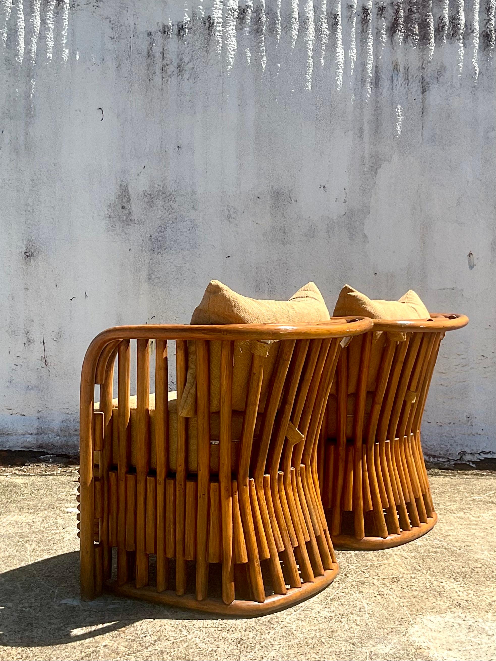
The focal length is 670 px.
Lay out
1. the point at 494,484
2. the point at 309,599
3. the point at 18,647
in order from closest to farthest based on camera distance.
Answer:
the point at 18,647, the point at 309,599, the point at 494,484

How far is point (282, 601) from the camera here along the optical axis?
201 centimetres

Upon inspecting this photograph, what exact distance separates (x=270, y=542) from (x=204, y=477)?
0.95 ft

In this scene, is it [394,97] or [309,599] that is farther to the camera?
[394,97]

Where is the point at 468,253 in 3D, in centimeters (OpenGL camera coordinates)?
(136, 48, -413)

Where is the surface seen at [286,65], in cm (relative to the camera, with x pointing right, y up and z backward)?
(24, 163, -413)

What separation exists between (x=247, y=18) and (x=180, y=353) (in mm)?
2931

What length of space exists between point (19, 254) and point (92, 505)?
2520 millimetres

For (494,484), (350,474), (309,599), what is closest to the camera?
(309,599)

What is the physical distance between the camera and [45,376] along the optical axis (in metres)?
4.21

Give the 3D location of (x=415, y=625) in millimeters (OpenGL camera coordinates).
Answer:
(479, -843, -1912)

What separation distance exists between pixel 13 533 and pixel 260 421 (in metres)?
1.32

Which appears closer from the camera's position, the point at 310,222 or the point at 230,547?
the point at 230,547

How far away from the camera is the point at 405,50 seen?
4.14 m

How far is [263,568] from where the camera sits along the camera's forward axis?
2236 mm

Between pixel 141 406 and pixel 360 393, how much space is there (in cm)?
95

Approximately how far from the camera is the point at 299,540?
2.12 meters

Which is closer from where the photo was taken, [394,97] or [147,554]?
[147,554]

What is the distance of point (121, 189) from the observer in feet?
13.7

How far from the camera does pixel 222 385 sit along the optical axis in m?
1.95

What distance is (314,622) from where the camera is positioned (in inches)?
76.0

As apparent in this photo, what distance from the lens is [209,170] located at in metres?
4.16

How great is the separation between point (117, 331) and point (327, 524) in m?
1.11
